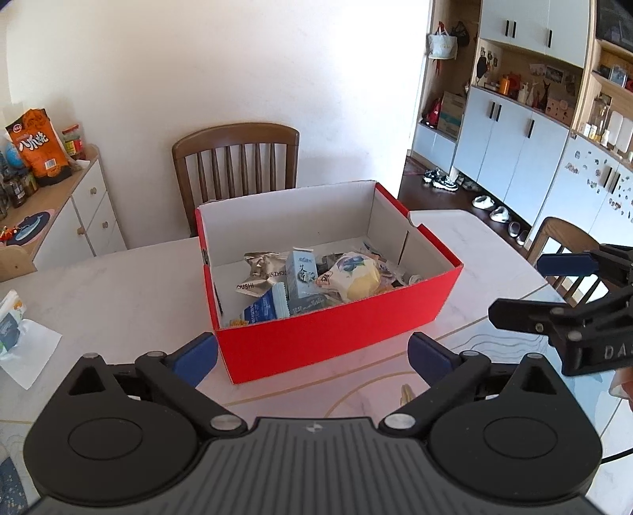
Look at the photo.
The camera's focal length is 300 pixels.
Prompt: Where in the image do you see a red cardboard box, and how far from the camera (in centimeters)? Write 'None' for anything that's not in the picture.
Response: (x=336, y=332), 29.5 cm

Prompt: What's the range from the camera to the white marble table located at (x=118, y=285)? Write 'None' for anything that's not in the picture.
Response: 39.7 cm.

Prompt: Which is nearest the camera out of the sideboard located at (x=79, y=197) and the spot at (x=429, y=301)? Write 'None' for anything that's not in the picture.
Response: The spot at (x=429, y=301).

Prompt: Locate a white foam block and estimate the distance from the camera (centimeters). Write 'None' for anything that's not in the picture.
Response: None

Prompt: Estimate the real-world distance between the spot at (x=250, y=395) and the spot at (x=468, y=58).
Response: 304.0 cm.

